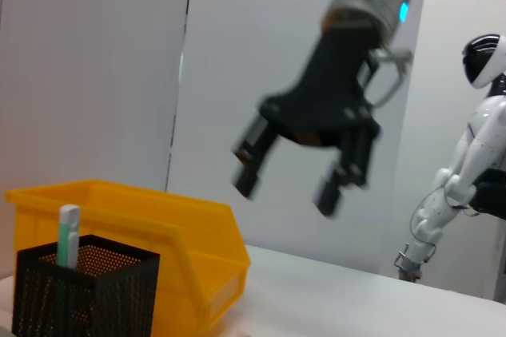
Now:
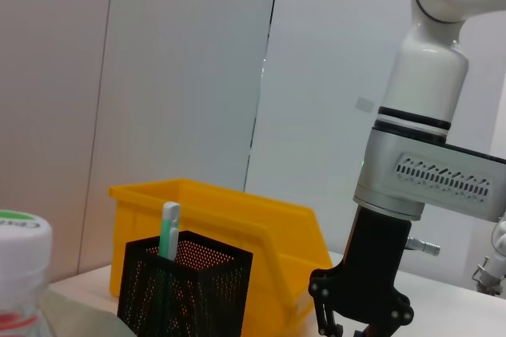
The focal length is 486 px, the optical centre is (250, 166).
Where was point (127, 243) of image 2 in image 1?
[19, 252]
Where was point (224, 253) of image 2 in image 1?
[130, 256]
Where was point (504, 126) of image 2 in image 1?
[418, 120]
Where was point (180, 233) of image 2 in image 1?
[81, 238]
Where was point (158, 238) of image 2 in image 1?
[56, 244]
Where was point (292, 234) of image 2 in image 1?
[209, 232]
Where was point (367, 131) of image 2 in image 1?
hidden
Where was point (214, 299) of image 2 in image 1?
[116, 305]
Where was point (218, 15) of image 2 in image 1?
[129, 9]
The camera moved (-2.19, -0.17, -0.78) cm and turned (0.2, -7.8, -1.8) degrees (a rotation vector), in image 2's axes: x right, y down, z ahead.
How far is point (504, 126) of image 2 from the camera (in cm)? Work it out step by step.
In image 1: (418, 120)
Lens distortion: small
With the camera's turn undone = (418, 120) rotated by (-0.2, 7.8, 1.8) degrees = (498, 126)
Disparity in x = 498 − 504 = -6 px, too small to triangulate
Estimated depth ≈ 220.2 cm
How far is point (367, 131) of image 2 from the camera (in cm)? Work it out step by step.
In image 1: hidden, so can't triangulate
Estimated depth ≈ 82.9 cm
